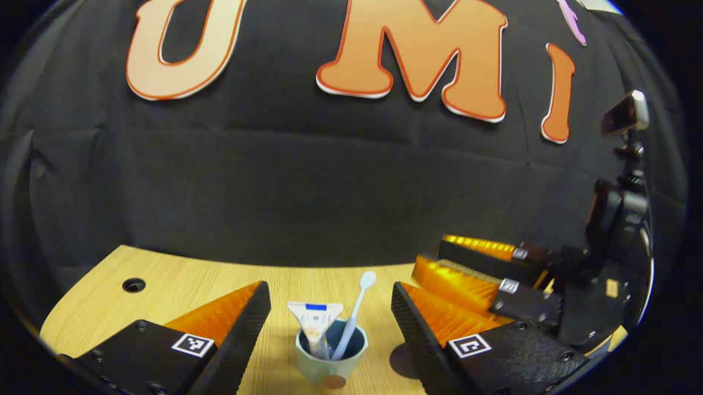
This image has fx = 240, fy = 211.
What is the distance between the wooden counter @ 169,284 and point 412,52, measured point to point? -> Approximately 28.4 inches
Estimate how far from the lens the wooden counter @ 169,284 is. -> Approximately 14.8 inches
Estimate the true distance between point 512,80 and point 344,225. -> Approximately 21.0 inches
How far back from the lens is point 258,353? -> Approximately 11.4 inches
